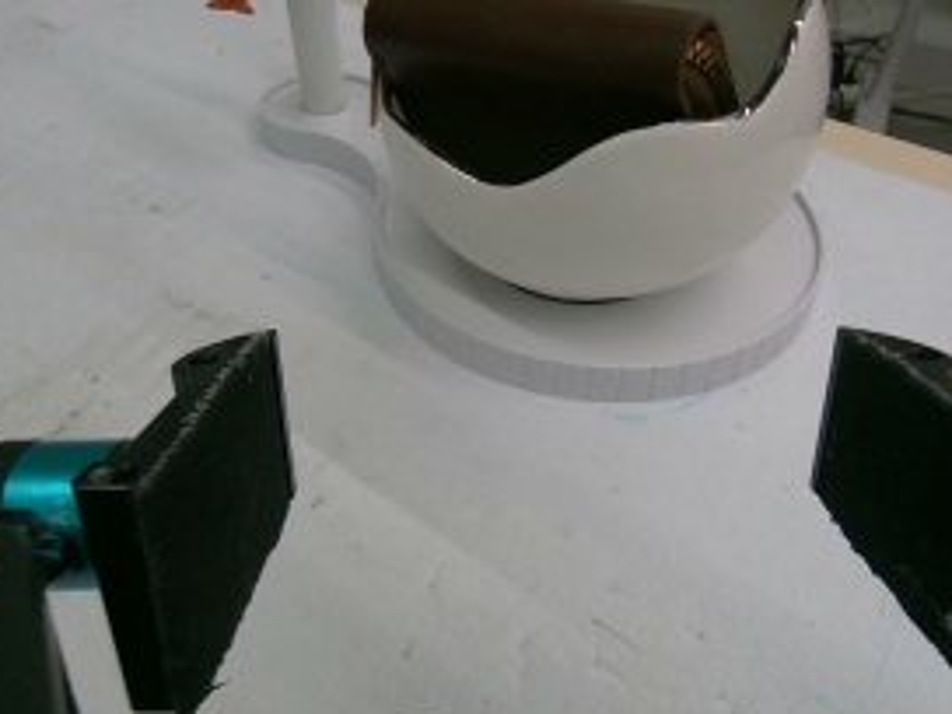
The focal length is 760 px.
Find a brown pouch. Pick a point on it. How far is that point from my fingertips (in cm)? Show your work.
Where the fingertips would meet: at (552, 463), depth ≈ 11.2 cm
Brown pouch: at (516, 78), depth ≈ 20.1 cm
Ahead = object depth - fingertip depth = 20.1 - 11.2 = 8.9 cm
Right of the fingertips ≈ -0.2 cm
Down from the fingertips ≈ -9.7 cm
Total distance = √(ahead² + right² + down²) = √(8.9² + (-0.2)² + (-9.7)²) = 13.2 cm
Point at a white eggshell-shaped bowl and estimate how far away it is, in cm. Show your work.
Position in the image: (645, 211)
Edges: (441, 239), (827, 81)
Apparent size = √((827 - 441)² + (239 - 81)²) = 417 px
Physical size ≈ 11.4 cm
Distance = focal length · physical size / apparent size = 760 · 11.4 / 417 = 20.8 cm
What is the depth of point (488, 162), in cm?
22.1
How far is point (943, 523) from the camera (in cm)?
8.7
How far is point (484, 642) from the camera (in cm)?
18.9
